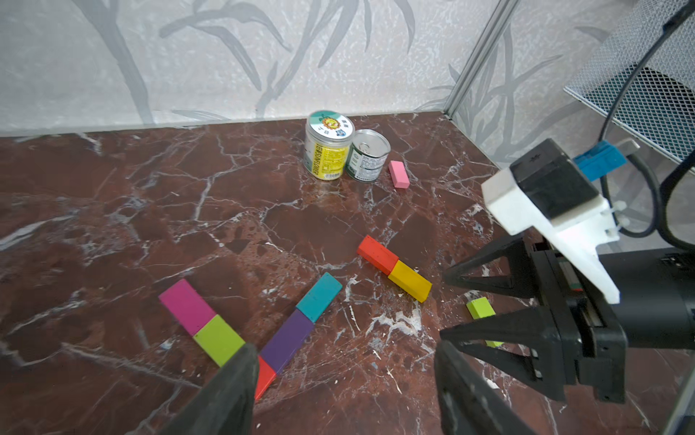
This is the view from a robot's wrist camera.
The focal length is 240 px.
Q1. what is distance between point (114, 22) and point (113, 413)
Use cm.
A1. 46.6 centimeters

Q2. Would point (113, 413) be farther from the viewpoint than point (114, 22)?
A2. Nope

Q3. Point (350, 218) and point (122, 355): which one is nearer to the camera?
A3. Point (122, 355)

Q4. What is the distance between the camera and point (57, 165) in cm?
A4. 34.7 centimeters

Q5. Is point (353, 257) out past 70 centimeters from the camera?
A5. Nope

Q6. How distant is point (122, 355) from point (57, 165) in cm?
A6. 29.3 centimeters

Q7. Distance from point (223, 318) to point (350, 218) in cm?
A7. 23.0 centimeters

